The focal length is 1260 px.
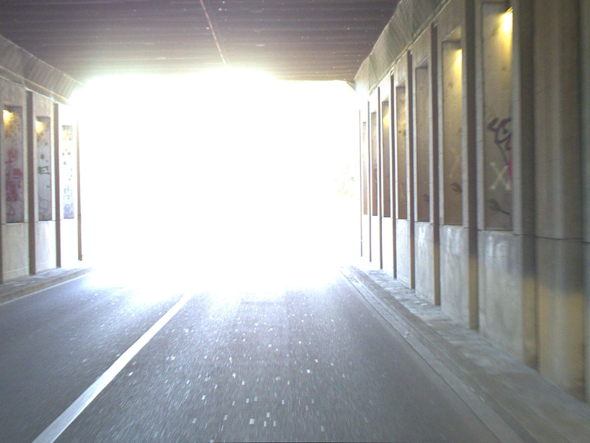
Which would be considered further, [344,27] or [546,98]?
[344,27]

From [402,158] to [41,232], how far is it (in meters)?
7.95

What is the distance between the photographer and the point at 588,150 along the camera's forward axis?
926 centimetres

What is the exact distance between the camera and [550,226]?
1000cm

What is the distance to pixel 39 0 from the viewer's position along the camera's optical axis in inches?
732

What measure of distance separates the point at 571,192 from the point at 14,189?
15.9 m

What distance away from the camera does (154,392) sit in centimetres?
1024

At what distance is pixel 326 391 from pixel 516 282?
244 centimetres

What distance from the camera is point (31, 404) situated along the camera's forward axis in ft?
31.3

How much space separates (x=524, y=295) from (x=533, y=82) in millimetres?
1878

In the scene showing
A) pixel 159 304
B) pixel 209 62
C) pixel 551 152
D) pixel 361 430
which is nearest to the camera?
pixel 361 430

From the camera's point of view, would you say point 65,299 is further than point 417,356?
Yes

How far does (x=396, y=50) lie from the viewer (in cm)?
2407

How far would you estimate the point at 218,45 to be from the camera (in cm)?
2474

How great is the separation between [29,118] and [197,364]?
1461 cm

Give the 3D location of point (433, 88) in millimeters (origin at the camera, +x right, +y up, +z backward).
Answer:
(2100, 2002, -19181)

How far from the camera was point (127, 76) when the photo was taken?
99.0ft

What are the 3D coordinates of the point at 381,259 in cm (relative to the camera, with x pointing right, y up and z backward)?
(203, -89, -2961)

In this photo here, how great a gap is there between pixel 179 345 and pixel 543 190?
4.57 meters

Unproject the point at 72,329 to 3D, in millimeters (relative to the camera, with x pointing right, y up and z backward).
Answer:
(-2700, -1303, -15357)

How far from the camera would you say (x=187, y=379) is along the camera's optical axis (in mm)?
10950

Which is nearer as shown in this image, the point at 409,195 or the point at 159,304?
the point at 159,304

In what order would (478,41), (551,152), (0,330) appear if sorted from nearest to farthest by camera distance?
(551,152), (478,41), (0,330)
